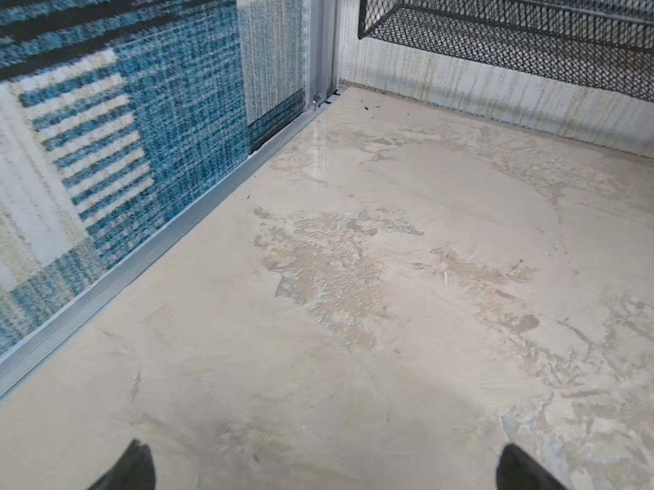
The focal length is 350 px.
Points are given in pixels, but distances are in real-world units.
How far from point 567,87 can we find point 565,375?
33.4 cm

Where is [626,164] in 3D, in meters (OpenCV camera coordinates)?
(0.309, -0.077, 0.366)

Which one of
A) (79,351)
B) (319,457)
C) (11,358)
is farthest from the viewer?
(11,358)

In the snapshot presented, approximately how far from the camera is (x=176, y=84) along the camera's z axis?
0.973 feet

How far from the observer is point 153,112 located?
0.28 meters

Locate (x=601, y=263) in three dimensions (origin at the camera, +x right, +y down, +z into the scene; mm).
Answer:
(204, 14, 261)

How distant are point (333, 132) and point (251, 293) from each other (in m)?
0.22

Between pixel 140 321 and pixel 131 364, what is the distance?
0.03 meters

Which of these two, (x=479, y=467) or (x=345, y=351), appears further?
(x=345, y=351)

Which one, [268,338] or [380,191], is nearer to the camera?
[268,338]

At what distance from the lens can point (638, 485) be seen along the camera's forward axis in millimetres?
159

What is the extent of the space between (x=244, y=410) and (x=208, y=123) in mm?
264

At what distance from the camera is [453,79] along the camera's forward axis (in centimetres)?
44.2

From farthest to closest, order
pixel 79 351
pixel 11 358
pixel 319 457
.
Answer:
pixel 11 358 > pixel 79 351 > pixel 319 457

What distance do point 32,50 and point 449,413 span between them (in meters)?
0.30

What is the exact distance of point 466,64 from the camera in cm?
43.0

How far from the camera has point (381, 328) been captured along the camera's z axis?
211 millimetres

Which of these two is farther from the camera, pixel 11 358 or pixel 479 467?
pixel 11 358

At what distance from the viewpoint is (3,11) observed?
0.19 metres

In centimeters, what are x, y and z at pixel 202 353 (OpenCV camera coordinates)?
(-7.1, 5.8, 19.4)

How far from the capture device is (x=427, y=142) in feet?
1.23

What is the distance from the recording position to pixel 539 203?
0.31 m

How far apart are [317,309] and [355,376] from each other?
4.8 centimetres
